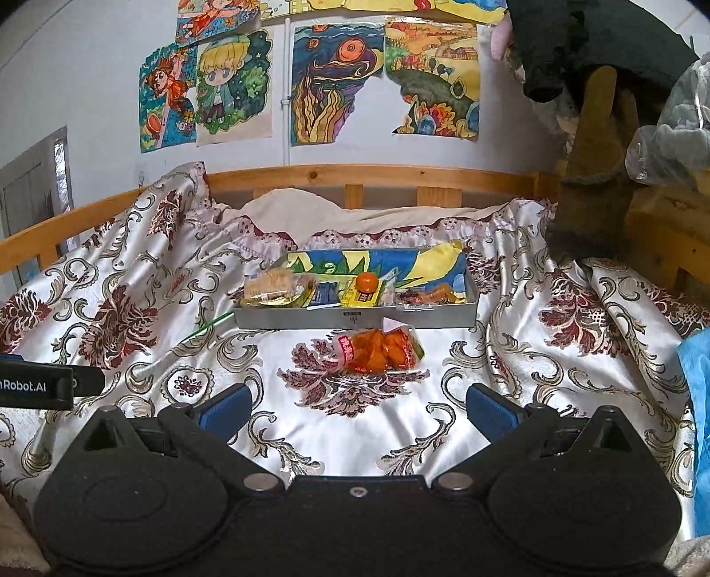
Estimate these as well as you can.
How far is the spot at (156, 260) to the spot at (125, 254)? Use centimetres. Roughly is fine.
Answer:
about 9 cm
What distance is the spot at (156, 260) from the camera at? Use centimetres. Roughly is fine.
Answer:
about 51 cm
What's the z-distance of the spot at (364, 99) from the camera? Use centimetres. Roughly is fine.
Answer:
about 78 cm
Give the depth of the spot at (483, 380) relative to the camera. Use centimetres. Roughly is fine.
Answer:
about 36 cm
The spot at (125, 254): how much farther than the spot at (461, 372)? Use centimetres. Roughly is fine.
Answer:
about 14 cm
Distance from the spot at (433, 469) to the spot at (132, 408)? Use centimetres. Roughly is fine.
Answer:
about 32 cm
